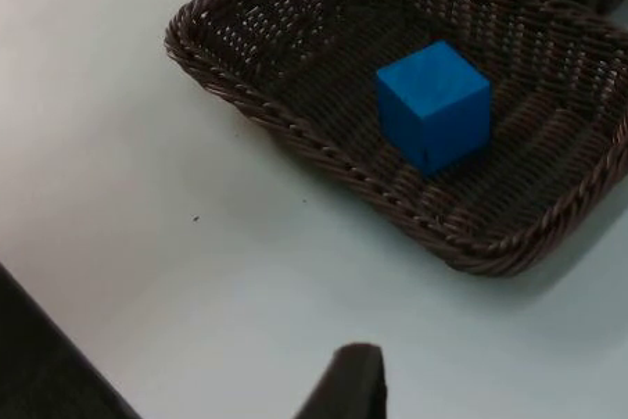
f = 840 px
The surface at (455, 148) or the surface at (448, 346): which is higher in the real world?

the surface at (455, 148)

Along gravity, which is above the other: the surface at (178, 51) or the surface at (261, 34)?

the surface at (178, 51)

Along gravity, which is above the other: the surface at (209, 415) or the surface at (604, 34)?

the surface at (604, 34)

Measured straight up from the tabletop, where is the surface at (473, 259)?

roughly 5.7 centimeters

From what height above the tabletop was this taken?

roughly 39.1 centimeters

